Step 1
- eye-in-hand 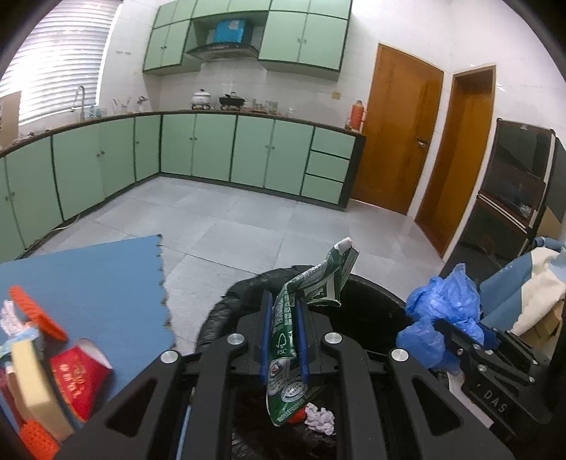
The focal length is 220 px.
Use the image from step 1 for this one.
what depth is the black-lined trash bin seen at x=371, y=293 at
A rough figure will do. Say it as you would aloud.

thirty-four centimetres

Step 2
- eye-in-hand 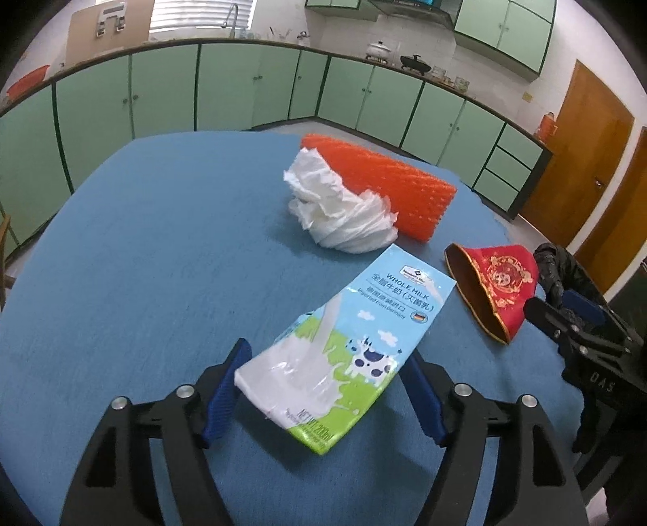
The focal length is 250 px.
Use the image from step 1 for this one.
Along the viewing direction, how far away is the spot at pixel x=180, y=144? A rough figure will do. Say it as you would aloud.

one hundred ninety-four centimetres

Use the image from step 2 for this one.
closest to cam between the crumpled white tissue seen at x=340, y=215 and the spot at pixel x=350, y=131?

the crumpled white tissue seen at x=340, y=215

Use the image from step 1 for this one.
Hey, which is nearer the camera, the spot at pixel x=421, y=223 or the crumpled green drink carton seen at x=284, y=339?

the crumpled green drink carton seen at x=284, y=339

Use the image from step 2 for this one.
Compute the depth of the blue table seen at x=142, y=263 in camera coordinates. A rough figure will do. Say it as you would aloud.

fourteen centimetres

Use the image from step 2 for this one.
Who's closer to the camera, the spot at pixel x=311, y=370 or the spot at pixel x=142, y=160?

the spot at pixel x=311, y=370

